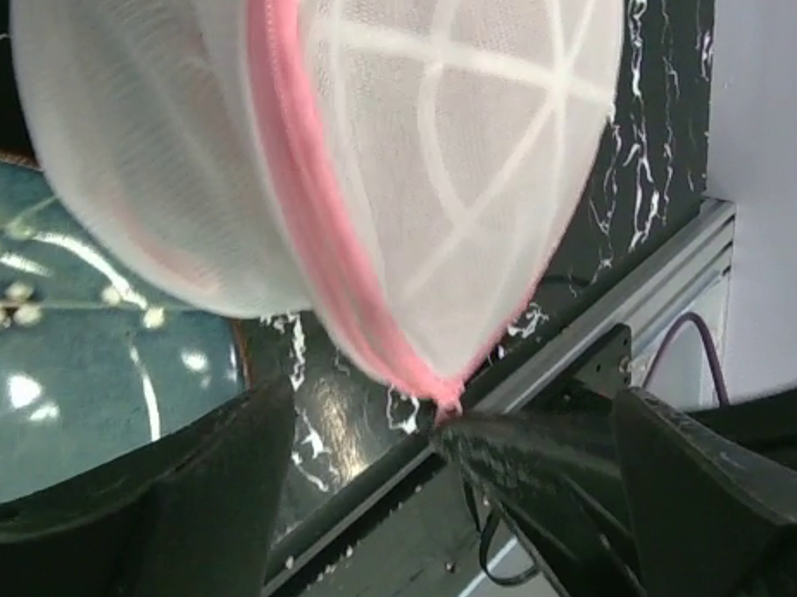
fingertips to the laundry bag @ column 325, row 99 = 6.8 cm
